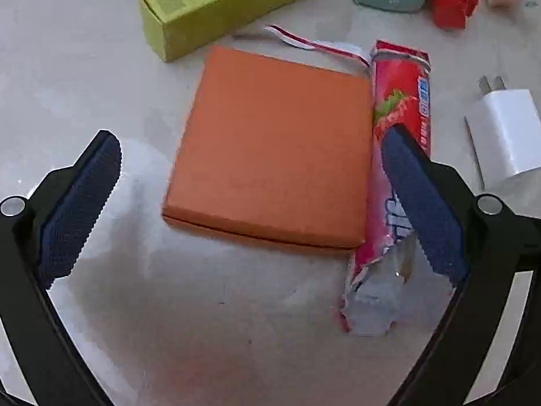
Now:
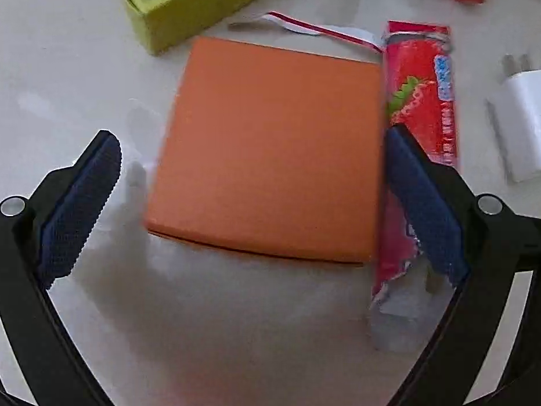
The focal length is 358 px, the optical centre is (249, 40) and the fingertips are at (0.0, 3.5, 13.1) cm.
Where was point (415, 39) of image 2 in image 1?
[400, 58]
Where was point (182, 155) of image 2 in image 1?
[198, 149]
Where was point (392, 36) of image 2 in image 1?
[380, 53]
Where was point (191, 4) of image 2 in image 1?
[204, 17]
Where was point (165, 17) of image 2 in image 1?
[181, 28]
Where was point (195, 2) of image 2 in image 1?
[208, 15]
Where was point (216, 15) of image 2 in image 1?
[224, 28]
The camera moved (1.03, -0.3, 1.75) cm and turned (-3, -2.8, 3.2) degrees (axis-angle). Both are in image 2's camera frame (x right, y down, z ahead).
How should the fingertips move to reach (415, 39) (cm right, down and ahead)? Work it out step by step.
In image 1: (400, 58)
Lens distortion: too large to triangulate
Estimated depth ≈ 13.6 cm
Right of the camera ≈ 6.8 cm
Down from the camera ≈ -0.1 cm
From the fingertips = (right, down, depth) - fingertips = (6.8, -0.1, 13.6) - (0.0, 3.5, 13.1) = (6.8, -3.6, 0.5) cm
Would closing now pinch that exact spot? no
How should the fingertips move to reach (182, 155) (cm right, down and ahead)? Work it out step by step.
In image 1: (198, 149)
Lens distortion: small
Without the rotation = (198, 149) rotated by (3, 2.8, -3.2) degrees = (222, 130)
Shift in x = 222 - 182 = 40 px
Pixels from centre = 222 - 249 = -27 px
Depth = (focal length * move right - pixels from centre * move ahead) / shift = (358 * 1.03 - (-27) * 1.75) / 40 = (368.74 - (-47.25)) / 40 = 415.99 / 40 = 10.4 cm
Right of the camera ≈ -2.1 cm
Down from the camera ≈ 3.5 cm
From the fingertips = (right, down, depth) - fingertips = (-2.1, 3.5, 10.4) - (0.0, 3.5, 13.1) = (-2.1, 0.0, -2.7) cm
Would closing now pinch that exact spot? maybe
